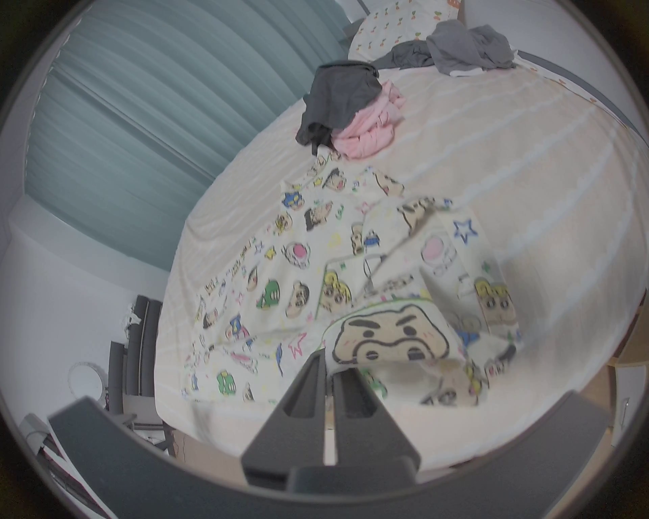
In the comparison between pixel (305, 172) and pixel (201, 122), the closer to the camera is pixel (305, 172).
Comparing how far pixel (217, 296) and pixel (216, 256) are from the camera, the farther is pixel (216, 256).
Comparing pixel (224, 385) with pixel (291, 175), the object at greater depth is pixel (291, 175).
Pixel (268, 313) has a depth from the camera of 24.7 cm.
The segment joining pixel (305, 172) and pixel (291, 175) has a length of 4.9 cm.
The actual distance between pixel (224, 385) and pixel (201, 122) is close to 162.0 cm.
